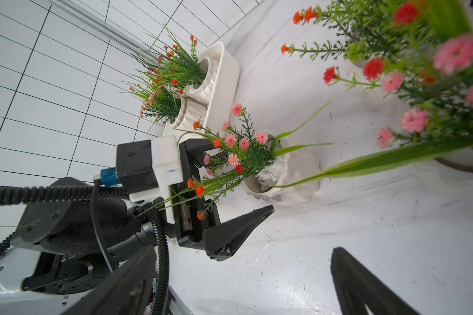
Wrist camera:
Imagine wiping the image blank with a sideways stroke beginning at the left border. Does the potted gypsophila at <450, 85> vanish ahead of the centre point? no
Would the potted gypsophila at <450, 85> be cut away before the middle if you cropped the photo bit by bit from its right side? yes
